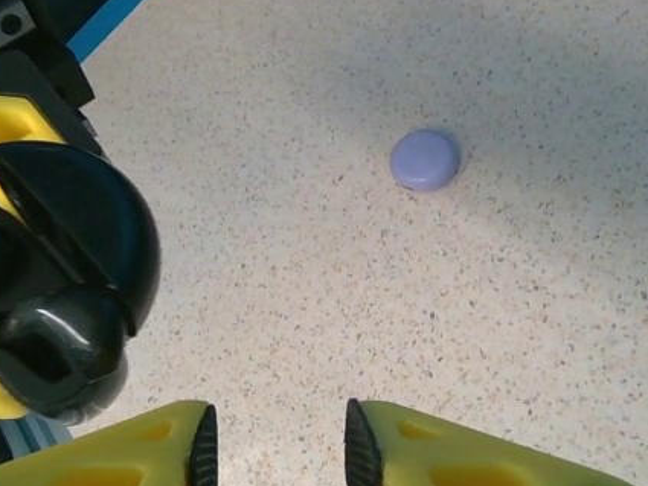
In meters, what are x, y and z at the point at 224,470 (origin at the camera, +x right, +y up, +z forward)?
(-0.068, -0.154, 0.408)

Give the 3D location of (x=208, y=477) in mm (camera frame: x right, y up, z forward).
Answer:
(-17, -34, 86)

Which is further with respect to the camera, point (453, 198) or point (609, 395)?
point (453, 198)

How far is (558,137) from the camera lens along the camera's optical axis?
0.430m

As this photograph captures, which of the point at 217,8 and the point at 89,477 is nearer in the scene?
the point at 89,477

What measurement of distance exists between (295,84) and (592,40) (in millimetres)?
244

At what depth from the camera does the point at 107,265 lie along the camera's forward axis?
97mm

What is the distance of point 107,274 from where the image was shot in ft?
0.316

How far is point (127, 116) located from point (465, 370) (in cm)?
42.6

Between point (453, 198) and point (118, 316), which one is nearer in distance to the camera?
point (118, 316)

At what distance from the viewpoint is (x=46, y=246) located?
11.2 centimetres

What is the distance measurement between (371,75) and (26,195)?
439 mm

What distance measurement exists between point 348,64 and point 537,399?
12.43 inches

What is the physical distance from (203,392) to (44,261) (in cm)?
35.2

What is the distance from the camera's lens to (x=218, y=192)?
1.705ft

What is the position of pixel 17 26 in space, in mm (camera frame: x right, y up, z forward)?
(-86, 61, 157)

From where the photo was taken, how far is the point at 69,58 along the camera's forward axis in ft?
0.552

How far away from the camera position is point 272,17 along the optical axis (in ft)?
1.942

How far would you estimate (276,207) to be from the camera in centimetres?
49.0

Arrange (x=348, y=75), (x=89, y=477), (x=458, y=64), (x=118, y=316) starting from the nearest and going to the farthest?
1. (x=89, y=477)
2. (x=118, y=316)
3. (x=458, y=64)
4. (x=348, y=75)

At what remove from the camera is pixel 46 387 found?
0.337ft

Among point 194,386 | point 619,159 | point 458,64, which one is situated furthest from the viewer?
point 458,64

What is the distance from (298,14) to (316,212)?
22.9cm
